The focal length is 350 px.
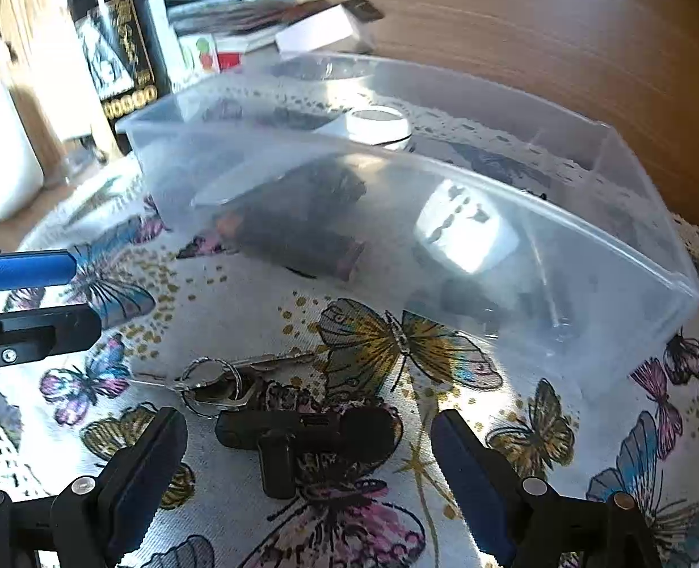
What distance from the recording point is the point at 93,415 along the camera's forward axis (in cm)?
11.0

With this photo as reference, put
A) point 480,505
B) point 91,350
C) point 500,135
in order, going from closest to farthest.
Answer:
point 480,505 < point 91,350 < point 500,135

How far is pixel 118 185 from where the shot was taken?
0.229m

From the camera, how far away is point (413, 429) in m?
0.116

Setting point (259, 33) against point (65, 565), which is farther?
point (259, 33)

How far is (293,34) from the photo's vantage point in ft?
0.850

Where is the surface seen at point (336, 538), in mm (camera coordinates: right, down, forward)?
(-2, 80, 90)

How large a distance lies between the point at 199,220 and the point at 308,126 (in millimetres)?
156

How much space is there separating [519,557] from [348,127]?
0.217 metres

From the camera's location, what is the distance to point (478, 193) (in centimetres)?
9.5

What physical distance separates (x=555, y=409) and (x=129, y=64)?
14.81 inches

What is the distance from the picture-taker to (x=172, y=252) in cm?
17.4

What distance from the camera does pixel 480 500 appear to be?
7.0 centimetres

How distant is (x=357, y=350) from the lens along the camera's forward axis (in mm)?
136

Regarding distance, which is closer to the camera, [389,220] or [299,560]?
[299,560]

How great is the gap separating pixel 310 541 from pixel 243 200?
135 millimetres

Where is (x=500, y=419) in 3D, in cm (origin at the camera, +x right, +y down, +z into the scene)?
(5.9, 4.9, 11.8)

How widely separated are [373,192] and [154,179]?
12.0 centimetres

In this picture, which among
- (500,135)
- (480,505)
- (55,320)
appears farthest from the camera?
(500,135)

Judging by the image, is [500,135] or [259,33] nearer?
[500,135]

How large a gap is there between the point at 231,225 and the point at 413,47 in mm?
283

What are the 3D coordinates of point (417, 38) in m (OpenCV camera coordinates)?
(0.076, -0.250, 0.287)

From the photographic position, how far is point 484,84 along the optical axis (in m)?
0.192
